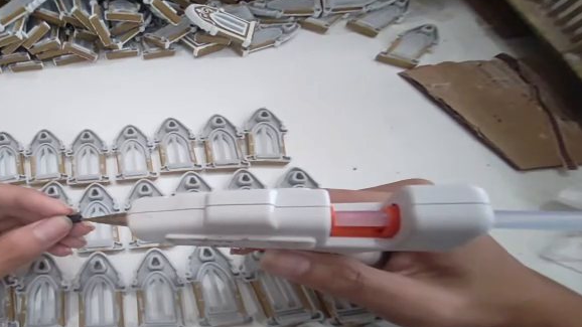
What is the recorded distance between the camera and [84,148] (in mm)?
246

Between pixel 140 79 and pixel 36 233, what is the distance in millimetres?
268

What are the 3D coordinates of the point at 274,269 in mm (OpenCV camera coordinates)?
(-4, 56, 136)

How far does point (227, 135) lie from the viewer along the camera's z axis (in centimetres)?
30.2

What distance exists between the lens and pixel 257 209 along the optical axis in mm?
113

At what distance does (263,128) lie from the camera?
0.319 m

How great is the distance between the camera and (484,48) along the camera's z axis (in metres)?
0.460

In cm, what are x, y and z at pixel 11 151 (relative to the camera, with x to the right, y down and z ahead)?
(-22.8, -2.6, 21.8)

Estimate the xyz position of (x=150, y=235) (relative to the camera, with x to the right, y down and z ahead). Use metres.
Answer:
(-0.050, 0.036, 0.118)

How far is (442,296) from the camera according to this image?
0.158 metres

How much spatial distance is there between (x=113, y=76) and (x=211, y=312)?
313mm

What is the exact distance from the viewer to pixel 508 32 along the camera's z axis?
47.5cm

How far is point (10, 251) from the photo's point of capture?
10.1 cm

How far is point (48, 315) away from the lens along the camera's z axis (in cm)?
15.2
